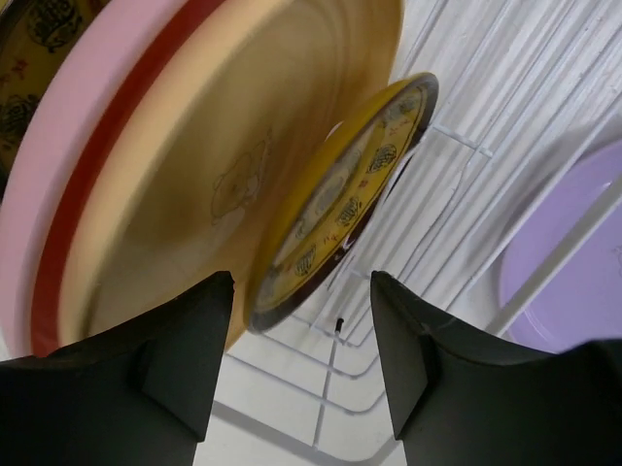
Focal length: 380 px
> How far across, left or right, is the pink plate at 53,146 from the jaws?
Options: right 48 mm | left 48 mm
left 48 mm
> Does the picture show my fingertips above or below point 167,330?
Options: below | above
above
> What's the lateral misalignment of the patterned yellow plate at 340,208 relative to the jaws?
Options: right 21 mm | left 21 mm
right 21 mm
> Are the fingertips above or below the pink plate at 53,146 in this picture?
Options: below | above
below
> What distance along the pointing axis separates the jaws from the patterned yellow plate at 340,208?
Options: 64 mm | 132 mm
64 mm
